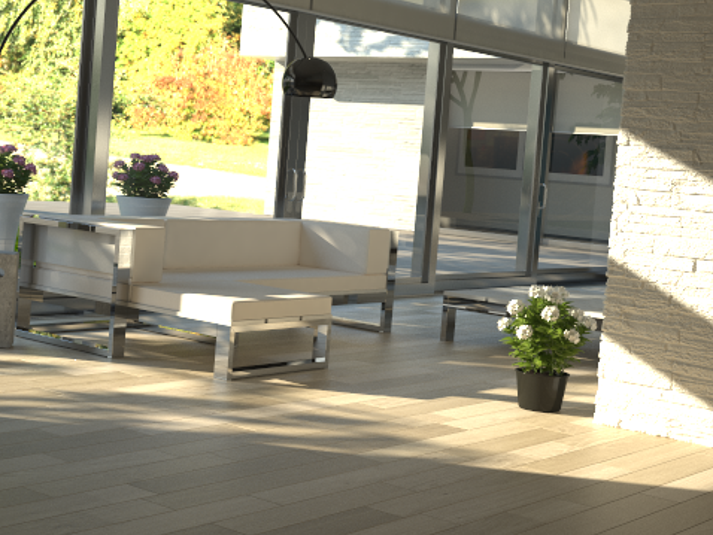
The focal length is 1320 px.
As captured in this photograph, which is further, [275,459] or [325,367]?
[325,367]

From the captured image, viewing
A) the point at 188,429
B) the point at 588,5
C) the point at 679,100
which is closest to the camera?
the point at 188,429

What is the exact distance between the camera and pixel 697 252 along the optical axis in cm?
560

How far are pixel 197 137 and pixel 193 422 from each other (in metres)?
3.75

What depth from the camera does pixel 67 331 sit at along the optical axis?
7243mm

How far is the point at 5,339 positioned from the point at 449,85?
212 inches

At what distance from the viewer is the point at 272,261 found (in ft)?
26.9

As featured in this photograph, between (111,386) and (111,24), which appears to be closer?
(111,386)

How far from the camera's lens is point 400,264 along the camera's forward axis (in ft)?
34.9

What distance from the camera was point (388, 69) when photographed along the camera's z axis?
10.2 metres

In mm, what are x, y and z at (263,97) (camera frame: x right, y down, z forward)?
(-643, -1172, 9058)

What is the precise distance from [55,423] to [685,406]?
8.51 ft

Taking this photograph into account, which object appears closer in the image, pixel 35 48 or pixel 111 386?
pixel 111 386

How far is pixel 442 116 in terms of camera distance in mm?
10815

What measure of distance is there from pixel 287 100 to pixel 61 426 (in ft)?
15.7

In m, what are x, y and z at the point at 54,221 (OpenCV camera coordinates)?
(-1.55, -0.24, 6.70)

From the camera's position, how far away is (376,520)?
399cm

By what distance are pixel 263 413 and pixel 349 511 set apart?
144 cm

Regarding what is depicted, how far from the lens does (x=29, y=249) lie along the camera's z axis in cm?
690

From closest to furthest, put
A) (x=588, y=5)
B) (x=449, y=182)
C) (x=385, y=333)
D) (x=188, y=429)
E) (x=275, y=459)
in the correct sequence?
1. (x=275, y=459)
2. (x=188, y=429)
3. (x=385, y=333)
4. (x=449, y=182)
5. (x=588, y=5)

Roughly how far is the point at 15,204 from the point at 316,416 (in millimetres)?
2907

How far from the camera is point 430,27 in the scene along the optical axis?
10.5 m

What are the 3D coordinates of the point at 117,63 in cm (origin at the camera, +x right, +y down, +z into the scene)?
(-146, -124, 793)
